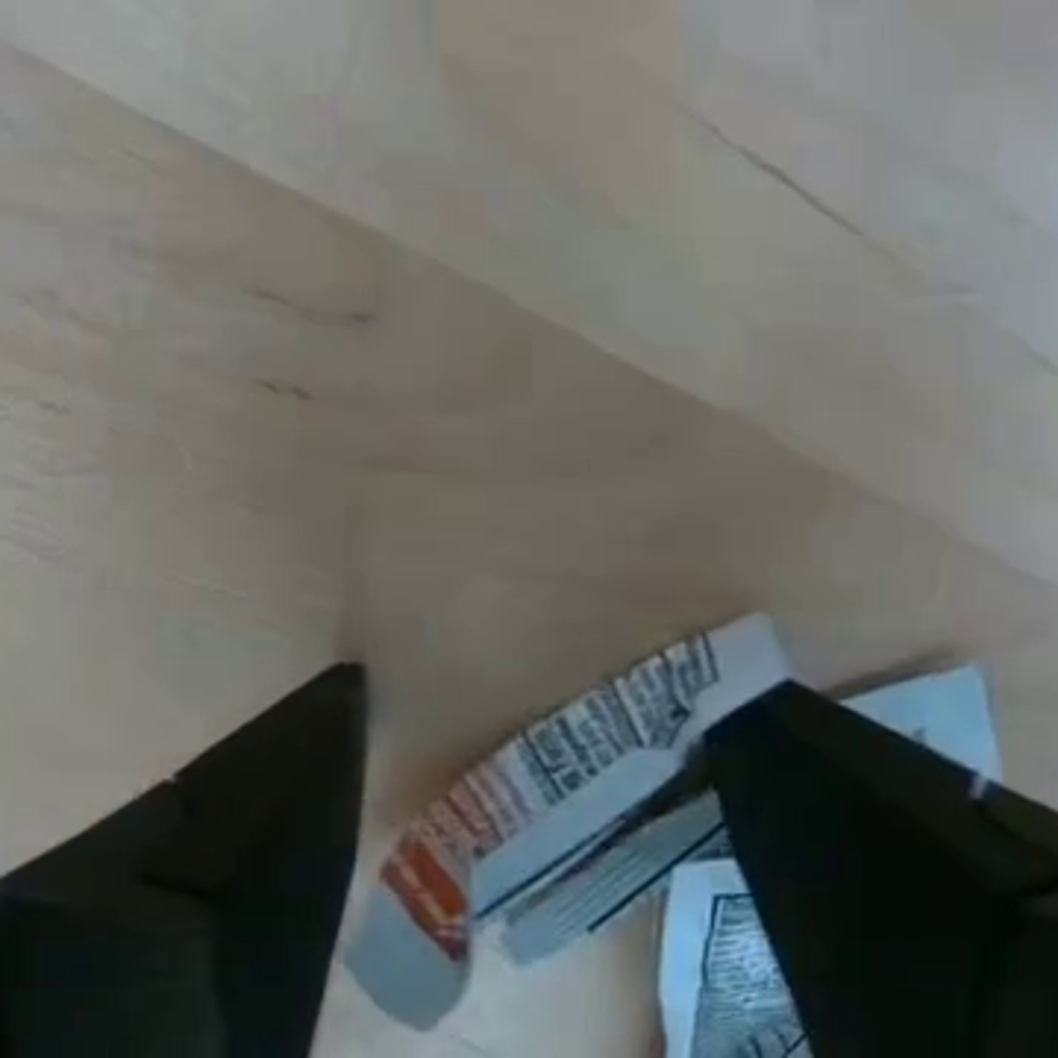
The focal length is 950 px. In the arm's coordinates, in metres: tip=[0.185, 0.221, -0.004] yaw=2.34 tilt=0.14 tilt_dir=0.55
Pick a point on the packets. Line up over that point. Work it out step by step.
Packets: at (601, 777)
Spot straight below the gripper: (536, 694)
Offset right in the picture ≈ 0.006 m
Offset up in the picture ≈ -0.001 m
Picture right, in the arm's axes = (cos(yaw), sin(yaw)) = (cos(2.34), sin(2.34)) = (-0.696, 0.718)
Picture up, in the arm's axes = (-sin(yaw), cos(yaw)) = (-0.718, -0.696)
Move = offset right × picture right + offset up × picture up = 0.006 × (-0.696, 0.718) + (-0.001) × (-0.718, -0.696) = (-0.003, 0.005) m
Target = tip + move = (0.185, 0.221) + (-0.003, 0.005) = (0.182, 0.226) m
Distance to move = √((-0.003)² + 0.005²) = 0.006 m
Already lined up (within 0.02 m)? 0.006 < 0.02, so yes
